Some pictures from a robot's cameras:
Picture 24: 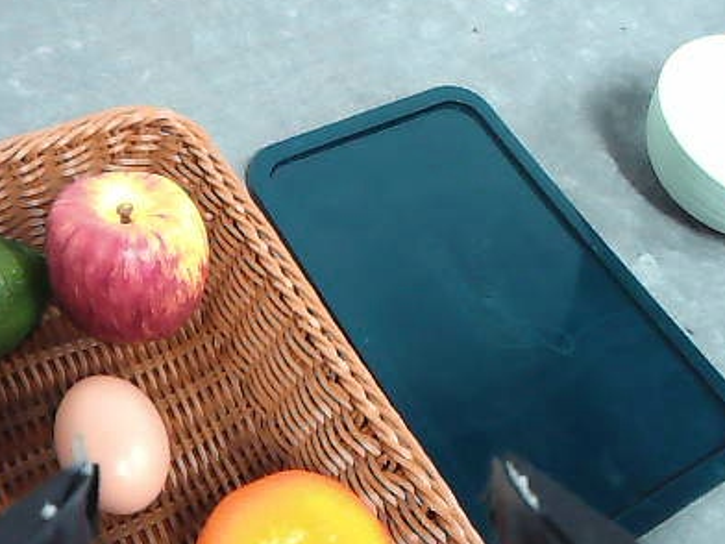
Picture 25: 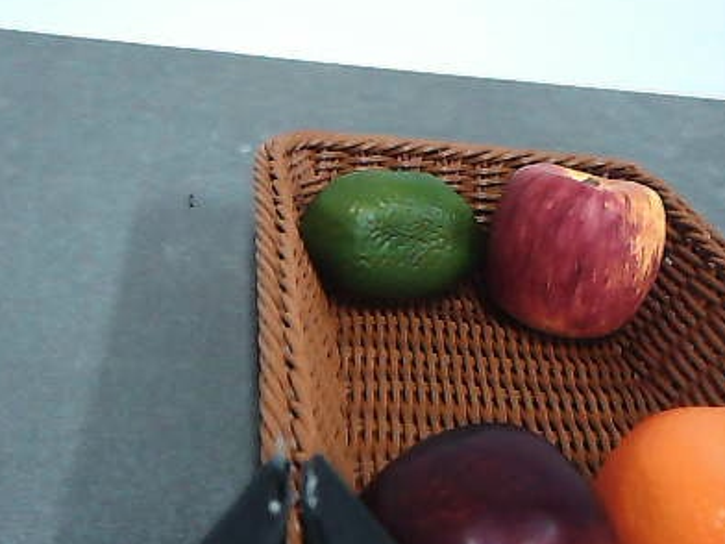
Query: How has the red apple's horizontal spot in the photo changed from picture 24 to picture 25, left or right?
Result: right
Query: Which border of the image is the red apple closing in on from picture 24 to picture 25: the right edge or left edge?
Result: right edge
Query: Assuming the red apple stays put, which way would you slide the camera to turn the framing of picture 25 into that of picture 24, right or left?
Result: right
